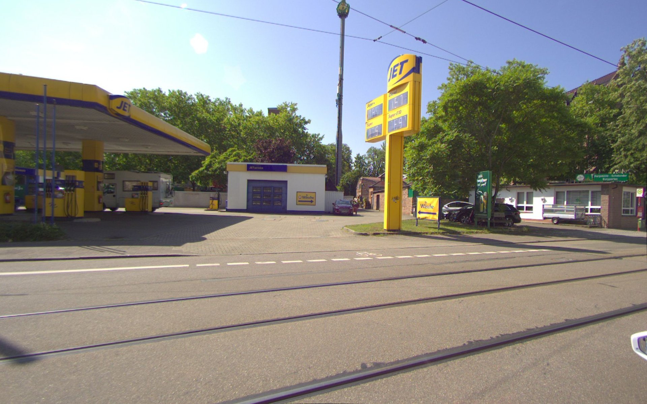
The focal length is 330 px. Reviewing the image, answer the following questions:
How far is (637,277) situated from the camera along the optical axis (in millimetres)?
7401

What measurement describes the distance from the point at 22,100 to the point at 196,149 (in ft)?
40.0

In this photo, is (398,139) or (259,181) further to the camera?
(259,181)

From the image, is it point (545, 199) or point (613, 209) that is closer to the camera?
point (613, 209)

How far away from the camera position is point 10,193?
1610 centimetres

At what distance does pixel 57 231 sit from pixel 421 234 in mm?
13964

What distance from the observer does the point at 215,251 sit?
985cm

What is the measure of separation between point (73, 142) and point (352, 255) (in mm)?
25722

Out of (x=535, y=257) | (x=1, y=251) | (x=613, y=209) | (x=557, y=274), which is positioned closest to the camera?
(x=557, y=274)

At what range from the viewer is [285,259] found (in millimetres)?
8561

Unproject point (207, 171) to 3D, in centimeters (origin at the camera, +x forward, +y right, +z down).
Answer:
(4305, -1539, -407)

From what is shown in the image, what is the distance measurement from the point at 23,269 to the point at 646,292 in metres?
11.8

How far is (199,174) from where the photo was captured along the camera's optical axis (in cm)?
4376

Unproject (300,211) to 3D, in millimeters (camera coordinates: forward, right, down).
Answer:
(31436, -2397, 606)

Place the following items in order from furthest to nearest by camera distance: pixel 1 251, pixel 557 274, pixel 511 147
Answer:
pixel 511 147, pixel 1 251, pixel 557 274

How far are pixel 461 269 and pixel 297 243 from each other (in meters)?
5.92

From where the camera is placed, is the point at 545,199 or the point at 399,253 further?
the point at 545,199

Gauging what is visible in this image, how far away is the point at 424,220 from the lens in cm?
2132

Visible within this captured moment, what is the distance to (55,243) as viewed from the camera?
31.4 ft

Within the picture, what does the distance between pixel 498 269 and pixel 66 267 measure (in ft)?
31.4

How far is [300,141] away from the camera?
53.2m

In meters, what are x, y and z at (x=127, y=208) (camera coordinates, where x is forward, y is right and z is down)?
(22.41, -13.41, 0.29)

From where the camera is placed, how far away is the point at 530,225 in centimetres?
2299
